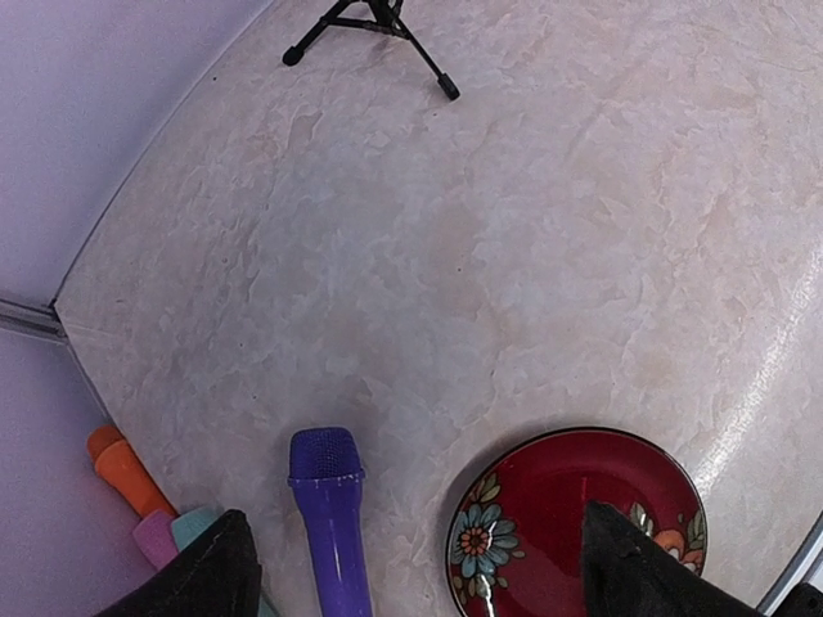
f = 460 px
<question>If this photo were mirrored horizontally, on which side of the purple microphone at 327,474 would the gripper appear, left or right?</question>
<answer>left</answer>
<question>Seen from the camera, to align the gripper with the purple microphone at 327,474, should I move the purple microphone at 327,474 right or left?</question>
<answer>right</answer>
